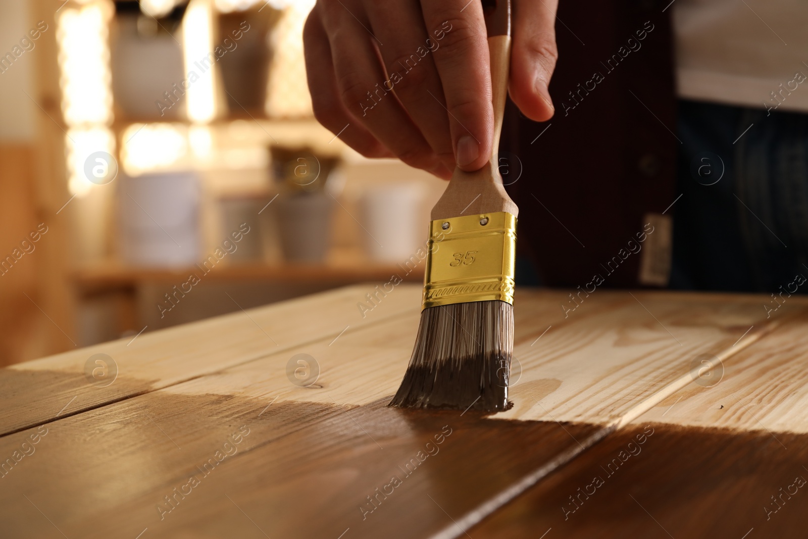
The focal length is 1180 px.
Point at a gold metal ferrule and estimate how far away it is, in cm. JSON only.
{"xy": [470, 259], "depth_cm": 46.3}
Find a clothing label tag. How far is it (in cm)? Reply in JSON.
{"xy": [657, 250], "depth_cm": 68.2}
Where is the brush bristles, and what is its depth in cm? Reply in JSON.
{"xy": [460, 358], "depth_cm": 45.5}
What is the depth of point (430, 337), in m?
0.466
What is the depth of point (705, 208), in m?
0.676
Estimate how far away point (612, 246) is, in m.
0.687
